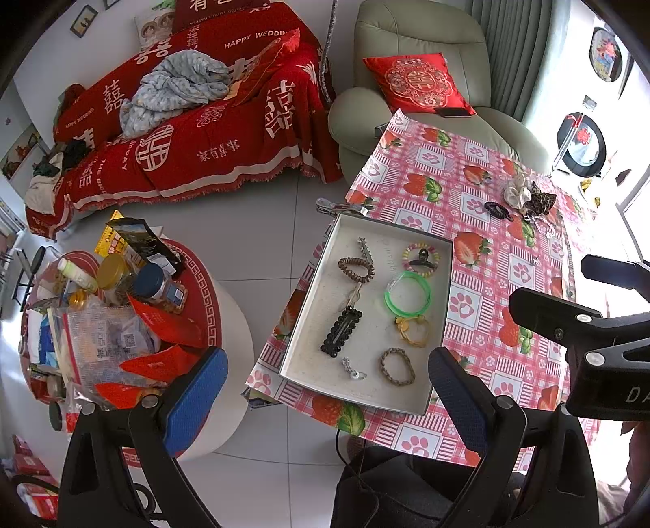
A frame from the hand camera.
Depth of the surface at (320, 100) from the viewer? about 32.8 inches
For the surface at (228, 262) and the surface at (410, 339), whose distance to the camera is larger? the surface at (228, 262)
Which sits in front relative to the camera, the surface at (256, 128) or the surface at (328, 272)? the surface at (328, 272)
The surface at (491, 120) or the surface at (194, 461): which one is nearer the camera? the surface at (194, 461)
